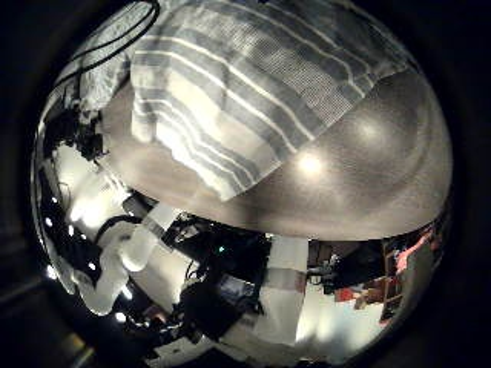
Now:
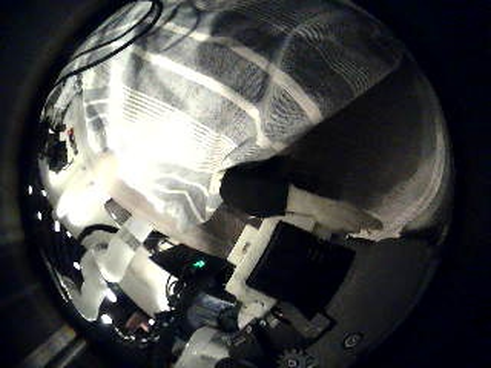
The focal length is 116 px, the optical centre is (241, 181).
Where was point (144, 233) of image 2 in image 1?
[168, 222]
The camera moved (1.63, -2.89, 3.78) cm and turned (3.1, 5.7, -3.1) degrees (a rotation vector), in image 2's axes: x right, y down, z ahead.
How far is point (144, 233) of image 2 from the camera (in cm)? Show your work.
In image 1: (168, 222)
Lens distortion: too large to triangulate
Depth: about 30.9 cm
